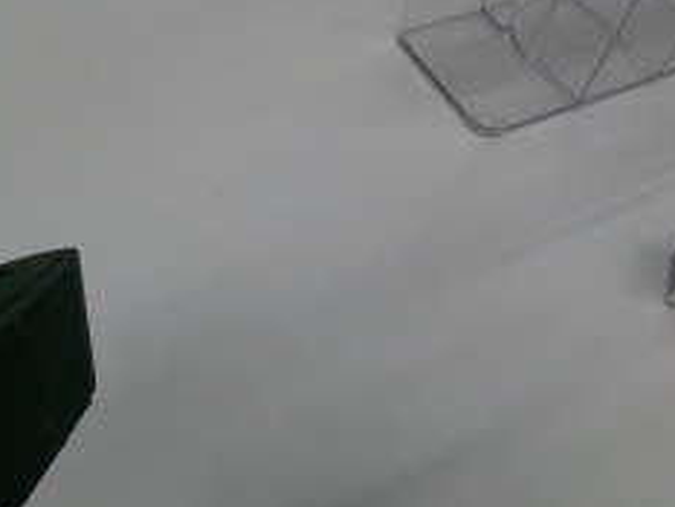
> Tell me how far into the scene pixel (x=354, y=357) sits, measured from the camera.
16.3 cm
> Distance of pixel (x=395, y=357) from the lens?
16.4 cm
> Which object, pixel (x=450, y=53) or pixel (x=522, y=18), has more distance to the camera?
Pixel (x=450, y=53)
